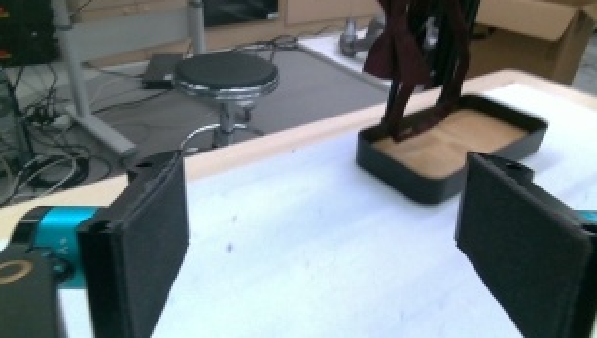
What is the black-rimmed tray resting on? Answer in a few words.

The white tabletop

Which is nearer in depth, pixel [557, 57] or pixel [403, 154]?

Pixel [403, 154]

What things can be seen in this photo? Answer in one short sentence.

A table with a white surface, a black-rimmed tray, dark red fabric, a round stool, a cardboard box, cables and two black gripper fingers are in view.

What distance separates pixel [210, 319] from the camera?

~252mm

need distance the point located at [452, 142] to pixel [403, 59]

~144mm

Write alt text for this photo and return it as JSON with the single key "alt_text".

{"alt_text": "View between two black gripper fingers over a white tabletop, with dark red fabric hanging at a black-rimmed tray and a round stool in the background."}

